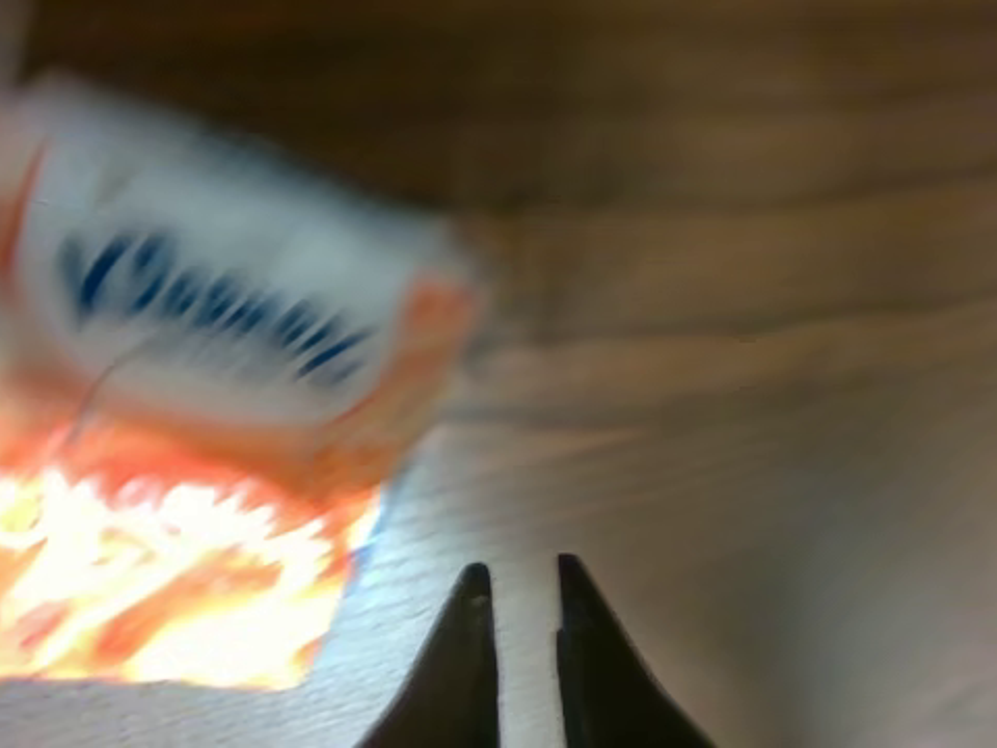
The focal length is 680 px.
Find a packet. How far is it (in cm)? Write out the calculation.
Position in the image: (206, 314)
Opposite edges: (161, 681), (223, 136)
Size in pixels = √((223 - 161)² + (681 - 136)²) = 549 px
Actual size ≈ 7.6 cm
Depth = focal length × actual size / size in pixels = 680 × 7.6 / 549 = 9.4 cm
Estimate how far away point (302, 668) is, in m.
0.10
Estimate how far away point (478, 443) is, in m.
0.13
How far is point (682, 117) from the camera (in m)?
0.11
